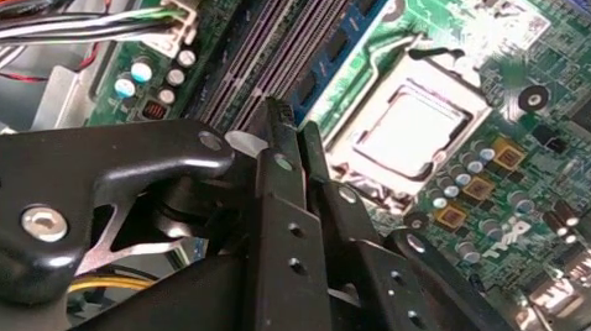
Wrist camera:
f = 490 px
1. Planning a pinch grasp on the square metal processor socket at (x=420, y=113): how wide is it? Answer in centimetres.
5.8cm
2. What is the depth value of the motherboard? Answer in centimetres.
18.6cm
